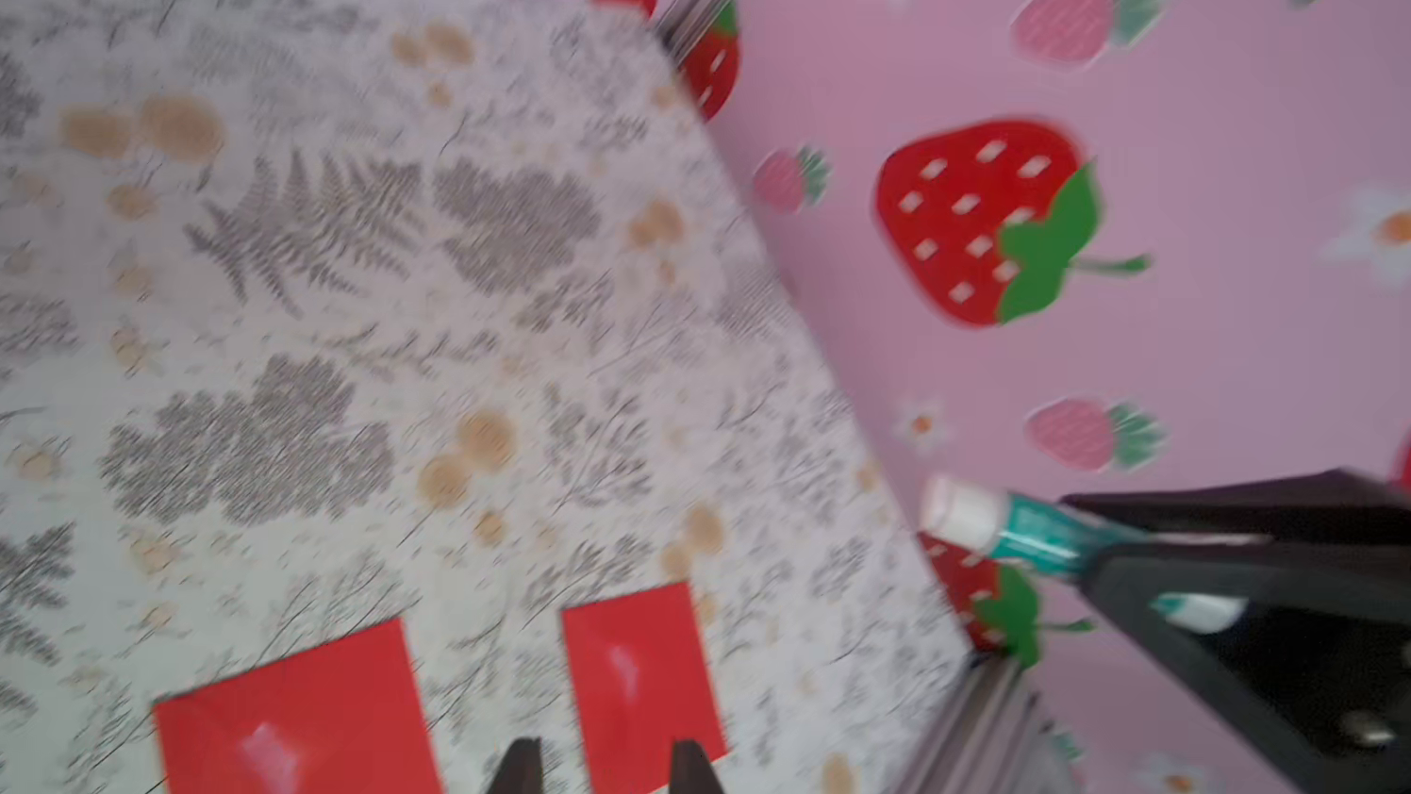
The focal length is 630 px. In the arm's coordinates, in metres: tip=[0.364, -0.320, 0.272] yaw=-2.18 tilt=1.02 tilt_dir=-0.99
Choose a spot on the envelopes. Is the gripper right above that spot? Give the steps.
Envelopes: at (304, 775)
Spot straight below the gripper: (344, 735)
Offset right in the image ≈ -0.013 m
Offset up in the image ≈ -0.014 m
Image right, in the arm's axes = (cos(yaw), sin(yaw)) = (cos(-2.18), sin(-2.18)) = (-0.572, -0.820)
Image up, in the arm's axes = (-sin(yaw), cos(yaw)) = (0.820, -0.572)
Move = offset right × image right + offset up × image up = -0.013 × (-0.572, -0.820) + (-0.014) × (0.820, -0.572) = (-0.004, 0.019) m
New position = tip + move = (0.364, -0.320) + (-0.004, 0.019) = (0.360, -0.301) m
Distance to move = √((-0.004)² + 0.019²) = 0.019 m
Lined up (within 0.02 m)? 0.019 < 0.02, so yes
